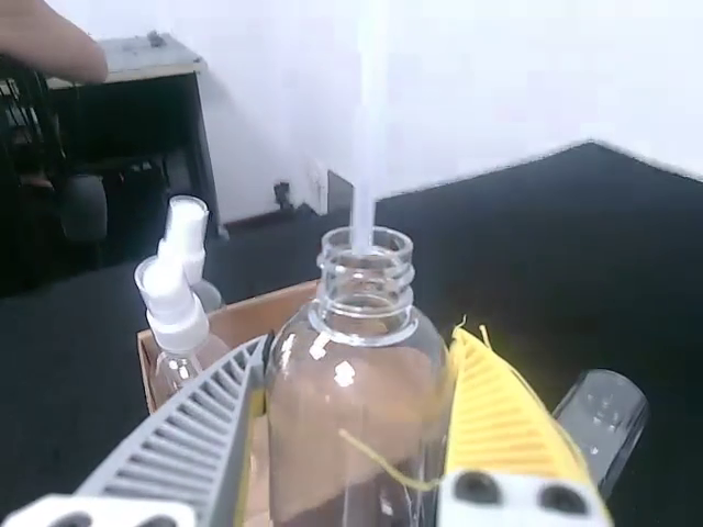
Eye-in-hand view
| farther one between the open bottle at 356,385 and the point at 298,58 | the point at 298,58 |
| the open bottle at 356,385 to the point at 93,508 dist | 5.2 centimeters |
| measured depth of the point at 310,76 | 150.8 centimeters |
| camera depth of the point at 528,304 | 44.1 centimeters |
| closer to camera (the point at 166,134 vs the point at 93,508) | the point at 93,508 |
| camera-to-point at 236,428 distance | 9.5 centimeters |
| depth of the point at 527,224 | 57.0 centimeters |
